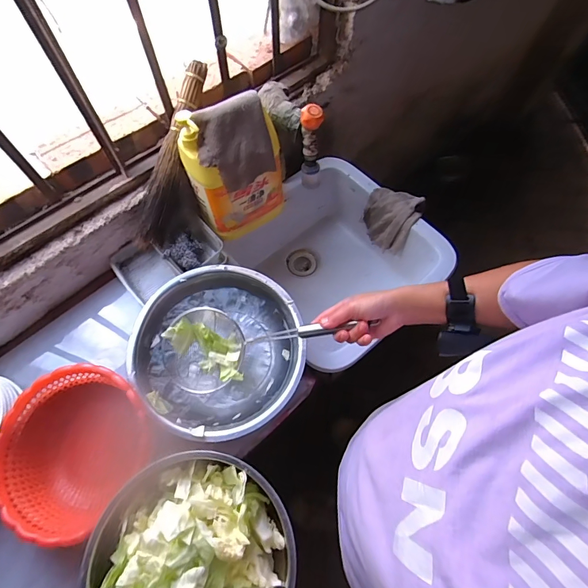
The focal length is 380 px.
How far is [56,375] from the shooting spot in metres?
0.647

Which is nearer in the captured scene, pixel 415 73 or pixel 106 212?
pixel 106 212

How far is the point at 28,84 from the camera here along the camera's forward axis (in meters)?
0.700

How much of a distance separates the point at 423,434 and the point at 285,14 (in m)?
0.842

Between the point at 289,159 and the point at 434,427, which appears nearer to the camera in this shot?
the point at 434,427

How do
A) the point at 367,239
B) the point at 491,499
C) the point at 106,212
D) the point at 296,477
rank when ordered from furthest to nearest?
the point at 296,477 > the point at 367,239 > the point at 106,212 > the point at 491,499

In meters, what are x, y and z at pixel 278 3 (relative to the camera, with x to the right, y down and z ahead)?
(-0.032, -0.585, 0.758)

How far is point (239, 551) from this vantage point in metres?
0.430

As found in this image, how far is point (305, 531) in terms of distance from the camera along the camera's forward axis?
4.384ft

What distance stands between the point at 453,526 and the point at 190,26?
2.986 ft

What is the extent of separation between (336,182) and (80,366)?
0.759 meters

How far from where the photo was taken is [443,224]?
1886 mm

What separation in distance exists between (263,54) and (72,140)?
1.514 ft

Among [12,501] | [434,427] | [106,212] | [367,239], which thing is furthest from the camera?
[367,239]

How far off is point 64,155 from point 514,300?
81.1 centimetres

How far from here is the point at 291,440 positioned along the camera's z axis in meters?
1.352

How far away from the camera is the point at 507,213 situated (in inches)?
74.78

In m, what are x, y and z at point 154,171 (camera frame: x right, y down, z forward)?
(-0.285, -0.251, 0.769)

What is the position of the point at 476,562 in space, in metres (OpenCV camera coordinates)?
(0.108, 0.159, 0.223)

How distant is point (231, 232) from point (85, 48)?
17.27 inches

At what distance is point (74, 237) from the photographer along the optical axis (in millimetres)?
751

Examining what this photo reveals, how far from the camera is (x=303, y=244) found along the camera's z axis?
112.4cm
